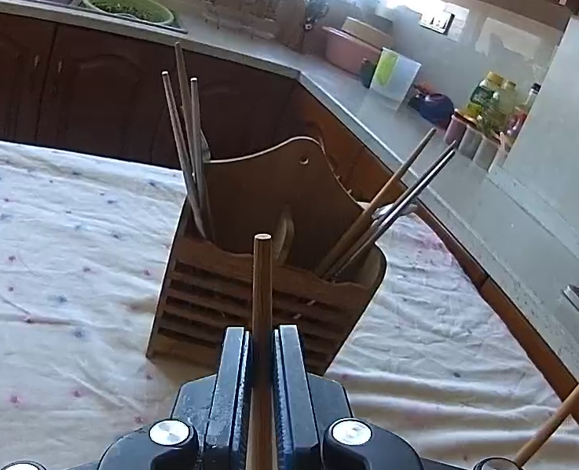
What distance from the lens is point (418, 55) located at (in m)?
1.75

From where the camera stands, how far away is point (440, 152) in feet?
3.69

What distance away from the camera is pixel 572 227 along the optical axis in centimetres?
87.2

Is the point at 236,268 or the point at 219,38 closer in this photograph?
the point at 236,268

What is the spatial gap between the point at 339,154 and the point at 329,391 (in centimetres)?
106.7

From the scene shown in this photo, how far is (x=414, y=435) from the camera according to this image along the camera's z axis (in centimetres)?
38.9

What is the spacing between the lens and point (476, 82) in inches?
56.88

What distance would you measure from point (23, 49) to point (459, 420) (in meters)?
1.29

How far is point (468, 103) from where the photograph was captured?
1468 millimetres

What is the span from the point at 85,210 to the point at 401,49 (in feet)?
5.59

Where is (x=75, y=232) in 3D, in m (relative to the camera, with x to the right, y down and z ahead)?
(-0.211, -0.001, 0.448)

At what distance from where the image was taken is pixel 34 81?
3.766 ft

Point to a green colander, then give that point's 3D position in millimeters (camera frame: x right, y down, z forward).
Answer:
[129,7], at (-478, -689, 1297)

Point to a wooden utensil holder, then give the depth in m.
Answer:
[298,282], 0.329 m

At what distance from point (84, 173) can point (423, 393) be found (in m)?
0.45

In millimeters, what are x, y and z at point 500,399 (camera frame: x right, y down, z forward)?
(230, 178, 468)

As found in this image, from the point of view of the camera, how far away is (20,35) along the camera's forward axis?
106.3cm

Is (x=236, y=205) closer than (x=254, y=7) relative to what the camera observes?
Yes

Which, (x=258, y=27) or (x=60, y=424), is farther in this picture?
(x=258, y=27)
